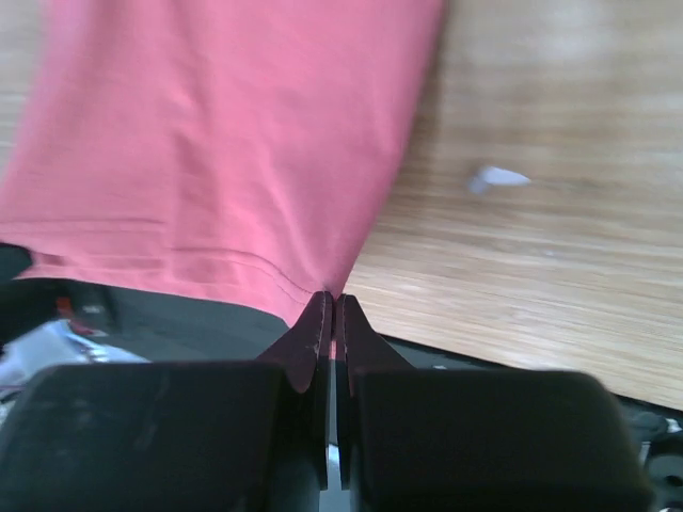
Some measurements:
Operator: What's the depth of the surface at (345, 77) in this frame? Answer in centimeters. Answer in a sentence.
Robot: The camera is separated from the surface at (345, 77) by 17.4 centimeters.
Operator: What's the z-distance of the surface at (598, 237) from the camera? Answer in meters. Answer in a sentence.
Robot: The surface at (598, 237) has a depth from the camera of 0.155 meters.
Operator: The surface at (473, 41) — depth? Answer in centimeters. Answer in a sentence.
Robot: The surface at (473, 41) appears at a camera distance of 14.7 centimeters.
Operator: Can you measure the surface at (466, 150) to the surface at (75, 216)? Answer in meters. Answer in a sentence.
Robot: distance from the surface at (466, 150) to the surface at (75, 216) is roughly 0.215 meters
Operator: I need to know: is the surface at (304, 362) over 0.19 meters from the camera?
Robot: no
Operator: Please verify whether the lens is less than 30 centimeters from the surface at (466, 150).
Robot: yes
